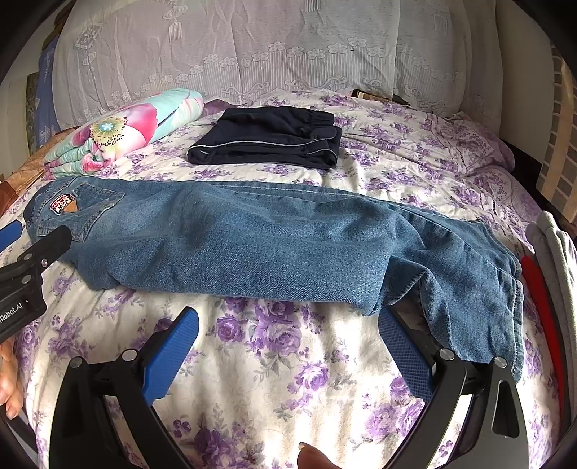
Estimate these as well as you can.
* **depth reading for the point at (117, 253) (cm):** 13.1
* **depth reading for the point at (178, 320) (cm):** 8.9
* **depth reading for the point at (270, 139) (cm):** 35.0
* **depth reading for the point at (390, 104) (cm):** 45.4
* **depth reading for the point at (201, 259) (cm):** 11.9
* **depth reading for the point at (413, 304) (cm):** 15.0
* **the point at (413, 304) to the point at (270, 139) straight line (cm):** 32.9
